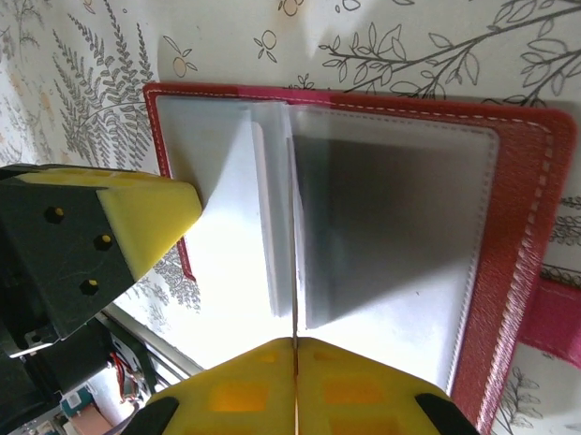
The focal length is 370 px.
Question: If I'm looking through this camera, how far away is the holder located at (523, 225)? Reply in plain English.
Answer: Its depth is about 8.4 centimeters.

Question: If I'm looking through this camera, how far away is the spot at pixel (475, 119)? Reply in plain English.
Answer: Its depth is about 8.4 centimeters.

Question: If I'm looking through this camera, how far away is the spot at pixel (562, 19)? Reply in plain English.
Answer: Its depth is about 6.9 centimeters.

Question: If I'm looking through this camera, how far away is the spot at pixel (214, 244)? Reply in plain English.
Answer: Its depth is about 16.8 centimeters.

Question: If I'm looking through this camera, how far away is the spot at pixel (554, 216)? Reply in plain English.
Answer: Its depth is about 8.1 centimeters.

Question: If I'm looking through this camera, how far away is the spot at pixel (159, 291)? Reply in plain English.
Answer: Its depth is about 26.6 centimeters.

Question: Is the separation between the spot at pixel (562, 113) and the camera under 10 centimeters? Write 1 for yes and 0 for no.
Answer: 1

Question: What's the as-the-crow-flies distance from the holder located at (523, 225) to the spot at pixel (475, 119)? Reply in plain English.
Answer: Estimated: 2.7 centimeters.

